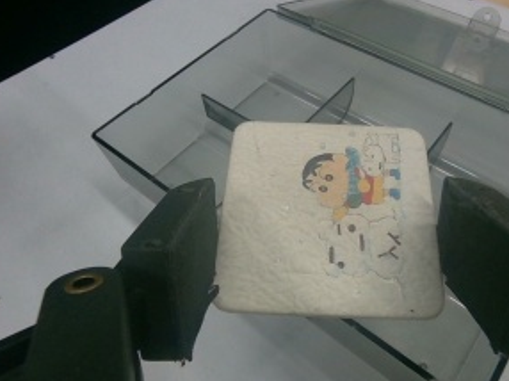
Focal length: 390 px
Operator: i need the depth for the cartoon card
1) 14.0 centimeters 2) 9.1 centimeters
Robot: 2
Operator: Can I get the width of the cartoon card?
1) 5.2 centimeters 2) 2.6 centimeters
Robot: 1
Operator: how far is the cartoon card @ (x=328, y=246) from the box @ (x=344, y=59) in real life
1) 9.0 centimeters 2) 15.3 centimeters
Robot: 2
